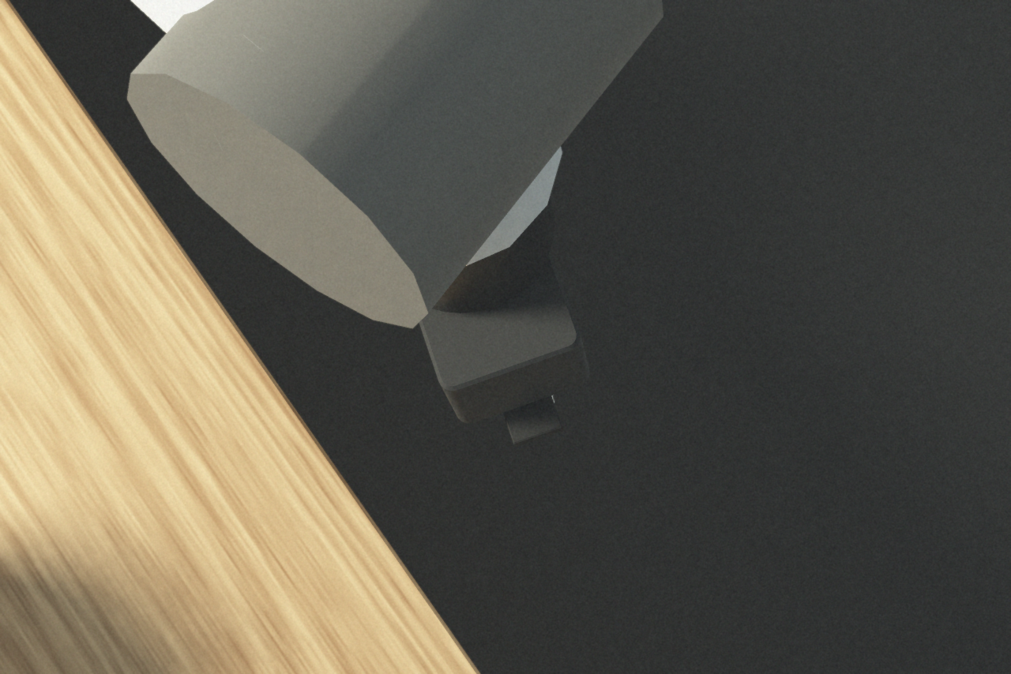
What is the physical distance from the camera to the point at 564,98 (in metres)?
0.526

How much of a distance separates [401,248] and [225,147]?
0.058 meters

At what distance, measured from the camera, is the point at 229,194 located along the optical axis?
0.552 m

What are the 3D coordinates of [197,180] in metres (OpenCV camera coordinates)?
(-0.089, -0.045, 0.561)

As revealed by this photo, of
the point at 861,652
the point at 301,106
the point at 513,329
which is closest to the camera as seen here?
the point at 301,106

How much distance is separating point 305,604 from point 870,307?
0.979 metres

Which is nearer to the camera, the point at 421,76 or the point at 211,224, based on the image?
the point at 421,76

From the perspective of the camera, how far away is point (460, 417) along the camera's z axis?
27.58 inches

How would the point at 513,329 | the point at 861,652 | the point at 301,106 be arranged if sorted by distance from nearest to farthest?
1. the point at 301,106
2. the point at 513,329
3. the point at 861,652

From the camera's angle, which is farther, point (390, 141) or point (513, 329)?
point (513, 329)

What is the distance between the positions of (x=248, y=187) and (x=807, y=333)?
1393 mm

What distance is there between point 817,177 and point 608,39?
1429mm

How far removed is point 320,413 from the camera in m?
1.826

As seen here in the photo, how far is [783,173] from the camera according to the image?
1.929 meters

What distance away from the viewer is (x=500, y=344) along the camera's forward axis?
66.5cm

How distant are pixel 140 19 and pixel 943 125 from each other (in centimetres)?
81.0

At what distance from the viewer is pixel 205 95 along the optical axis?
491 mm

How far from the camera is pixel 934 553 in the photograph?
5.970 feet

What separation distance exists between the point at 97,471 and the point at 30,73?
24.2 cm

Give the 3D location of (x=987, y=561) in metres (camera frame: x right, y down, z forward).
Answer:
(0.451, 0.210, 1.820)

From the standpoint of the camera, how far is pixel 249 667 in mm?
1033

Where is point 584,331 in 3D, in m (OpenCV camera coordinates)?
(0.075, -0.006, 1.866)
